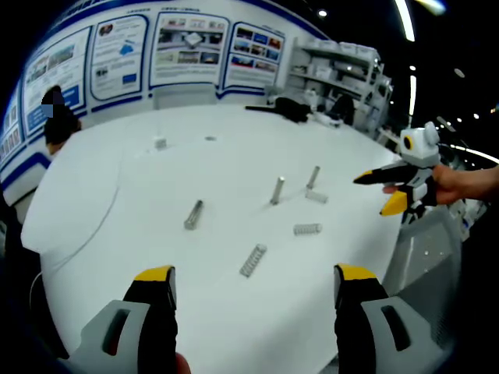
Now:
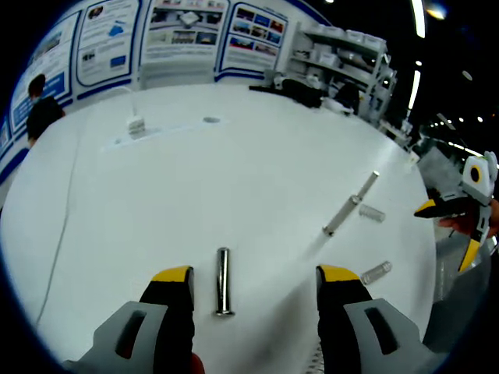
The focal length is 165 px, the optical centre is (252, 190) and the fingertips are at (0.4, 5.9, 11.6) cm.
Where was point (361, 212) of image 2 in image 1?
[307, 196]
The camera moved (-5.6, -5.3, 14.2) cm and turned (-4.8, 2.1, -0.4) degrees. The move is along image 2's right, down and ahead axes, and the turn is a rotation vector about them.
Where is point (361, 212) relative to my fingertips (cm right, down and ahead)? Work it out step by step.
Match in image 1: (307, 196)
Lens distortion: too large to triangulate
Depth ≈ 21.6 cm
Right of the camera ≈ 17.0 cm
Down from the camera ≈ 3.4 cm
From the fingertips = (right, down, depth) − fingertips = (17.0, 3.4, 21.6) − (0.4, 5.9, 11.6) = (16.6, -2.5, 10.0) cm
Would the fingertips close on that exact spot? no
